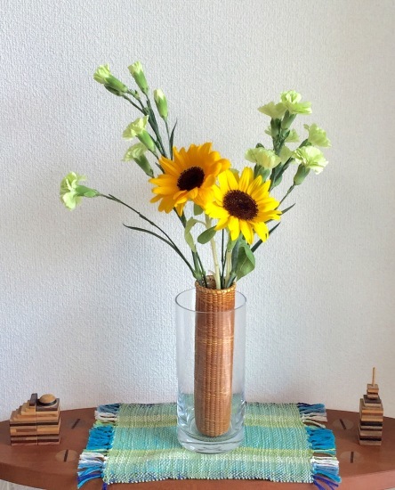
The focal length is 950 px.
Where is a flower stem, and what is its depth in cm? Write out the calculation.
Position in the image: (156, 226)
Edge pixels: (99, 194), (197, 277)
Size in pixels = √((197 − 99)² + (277 − 194)²) = 128 px
Physical size ≈ 18.2 cm
Distance from the camera = focal length × physical size / size in pixels = 950 × 18.2 / 128 = 135.1 cm
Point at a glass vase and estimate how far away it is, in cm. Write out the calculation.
Position in the image: (211, 368)
Edge pixels: (209, 452), (211, 282)
Size in pixels = √((211 − 209)² + (452 − 282)²) = 170 px
Physical size ≈ 24.1 cm
Distance from the camera = focal length × physical size / size in pixels = 950 × 24.1 / 170 = 134.7 cm
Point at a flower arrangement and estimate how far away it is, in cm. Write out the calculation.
Position in the image: (210, 179)
Edge pixels: (68, 174), (290, 206)
Size in pixels = √((290 − 68)² + (206 − 174)²) = 224 px
Physical size ≈ 30.0 cm
Distance from the camera = focal length × physical size / size in pixels = 950 × 30.0 / 224 = 127.2 cm
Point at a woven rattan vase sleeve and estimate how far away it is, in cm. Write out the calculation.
Position in the image: (213, 359)
Edge pixels: (213, 436), (214, 284)
Size in pixels = √((214 − 213)² + (436 − 284)²) = 152 px
Physical size ≈ 21.3 cm
Distance from the camera = focal length × physical size / size in pixels = 950 × 21.3 / 152 = 133.1 cm
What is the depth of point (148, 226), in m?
1.473
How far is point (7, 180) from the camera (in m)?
1.449
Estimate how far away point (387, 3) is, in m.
1.400
